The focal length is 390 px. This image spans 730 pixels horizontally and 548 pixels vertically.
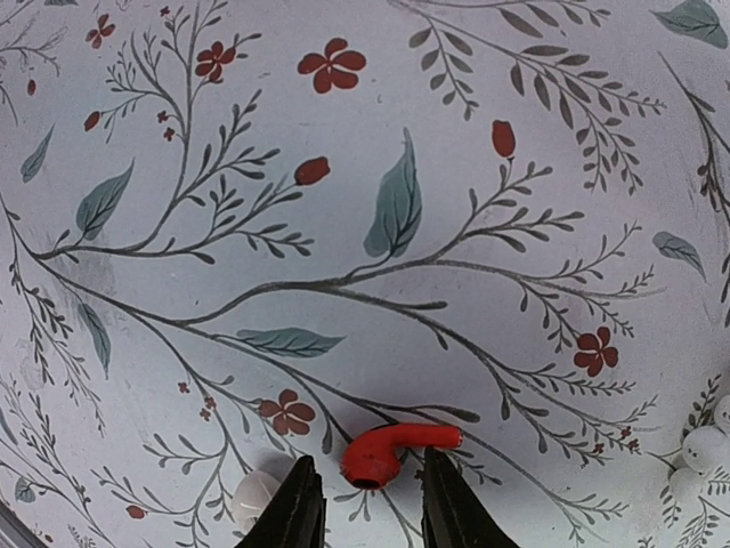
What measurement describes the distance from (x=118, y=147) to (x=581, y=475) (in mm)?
177

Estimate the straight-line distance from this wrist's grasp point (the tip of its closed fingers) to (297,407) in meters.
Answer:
0.027

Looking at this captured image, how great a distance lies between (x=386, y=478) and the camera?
0.095 m

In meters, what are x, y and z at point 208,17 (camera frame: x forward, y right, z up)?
(0.095, -0.048, 0.077)

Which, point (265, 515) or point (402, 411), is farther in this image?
point (402, 411)

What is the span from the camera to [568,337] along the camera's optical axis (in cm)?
9.3

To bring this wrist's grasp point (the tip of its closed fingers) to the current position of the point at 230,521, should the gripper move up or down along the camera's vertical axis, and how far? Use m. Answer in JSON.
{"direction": "down", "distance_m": 0.035}

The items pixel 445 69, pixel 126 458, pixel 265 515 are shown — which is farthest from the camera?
pixel 126 458

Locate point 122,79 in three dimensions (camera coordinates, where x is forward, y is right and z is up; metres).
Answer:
(0.100, -0.080, 0.063)

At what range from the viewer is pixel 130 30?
98 millimetres

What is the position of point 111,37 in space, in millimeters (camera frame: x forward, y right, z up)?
(99, -89, 82)

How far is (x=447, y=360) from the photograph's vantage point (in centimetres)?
9.7

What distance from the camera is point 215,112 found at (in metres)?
0.097

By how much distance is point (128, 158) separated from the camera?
102mm

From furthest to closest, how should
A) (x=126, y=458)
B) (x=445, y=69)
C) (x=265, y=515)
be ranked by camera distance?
(x=126, y=458), (x=445, y=69), (x=265, y=515)

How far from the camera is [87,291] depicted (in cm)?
10.8

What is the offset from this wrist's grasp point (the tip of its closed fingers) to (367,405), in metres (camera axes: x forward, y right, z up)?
(0.007, -0.001, 0.016)

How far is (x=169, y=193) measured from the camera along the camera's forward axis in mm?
101

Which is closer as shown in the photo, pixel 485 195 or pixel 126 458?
pixel 485 195

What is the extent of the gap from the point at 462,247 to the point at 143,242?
0.091 m

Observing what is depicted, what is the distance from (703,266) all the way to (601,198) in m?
0.042

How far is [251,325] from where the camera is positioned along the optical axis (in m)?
0.102

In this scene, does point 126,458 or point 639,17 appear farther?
point 126,458

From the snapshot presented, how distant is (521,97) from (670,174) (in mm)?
49

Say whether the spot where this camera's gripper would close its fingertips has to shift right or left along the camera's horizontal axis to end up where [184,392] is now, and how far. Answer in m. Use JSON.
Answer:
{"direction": "left", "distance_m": 0.057}

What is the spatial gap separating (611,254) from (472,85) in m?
0.057
